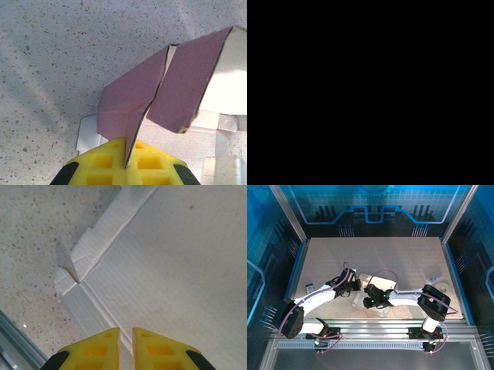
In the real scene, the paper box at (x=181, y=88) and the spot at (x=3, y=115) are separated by 0.164 m, point to point.
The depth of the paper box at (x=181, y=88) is 0.062 m.
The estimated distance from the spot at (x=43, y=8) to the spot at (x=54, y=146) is 0.154 m.
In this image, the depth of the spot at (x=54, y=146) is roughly 0.157 m.
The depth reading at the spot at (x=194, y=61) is 0.060 m.
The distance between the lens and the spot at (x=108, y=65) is 0.190 m.
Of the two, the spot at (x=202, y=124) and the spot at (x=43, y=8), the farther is the spot at (x=202, y=124).
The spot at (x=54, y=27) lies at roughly 0.171 m from the camera.
